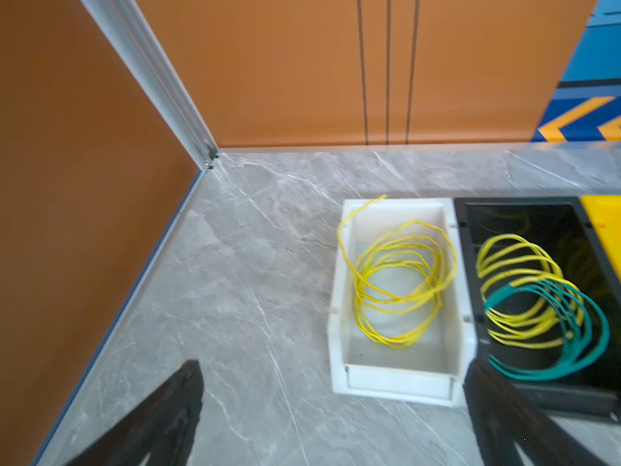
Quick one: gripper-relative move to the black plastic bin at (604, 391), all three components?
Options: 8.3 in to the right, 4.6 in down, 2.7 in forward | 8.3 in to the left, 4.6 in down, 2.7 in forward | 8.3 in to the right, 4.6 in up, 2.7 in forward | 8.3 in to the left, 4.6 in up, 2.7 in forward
8.3 in to the right, 4.6 in down, 2.7 in forward
